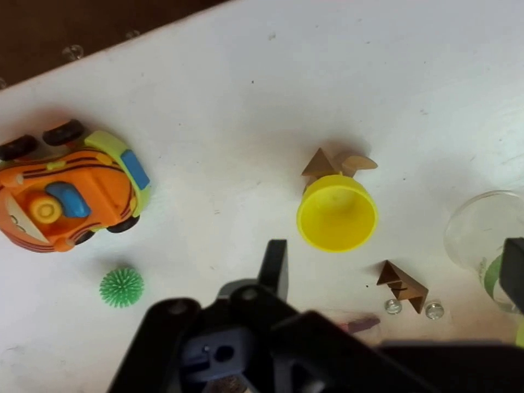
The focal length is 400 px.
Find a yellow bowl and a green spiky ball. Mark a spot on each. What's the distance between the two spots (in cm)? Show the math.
Yellow bowl: pixel (337, 210), depth: about 32.0 cm
Green spiky ball: pixel (121, 288), depth: about 38.0 cm
Gap in the image plane: about 21.6 cm
Depth gap = 38.0 - 32.0 = 6.0 cm
Distance = sqrt(gap in the image plane^2 + depth gap^2) = sqrt(21.6^2 + 6.0^2) = 22.4 cm
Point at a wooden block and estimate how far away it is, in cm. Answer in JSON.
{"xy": [408, 290], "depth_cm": 40.3}
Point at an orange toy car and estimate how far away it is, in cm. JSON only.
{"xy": [55, 198], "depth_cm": 31.1}
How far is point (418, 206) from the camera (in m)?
0.38
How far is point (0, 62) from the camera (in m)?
1.14
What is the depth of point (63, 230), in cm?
31.6
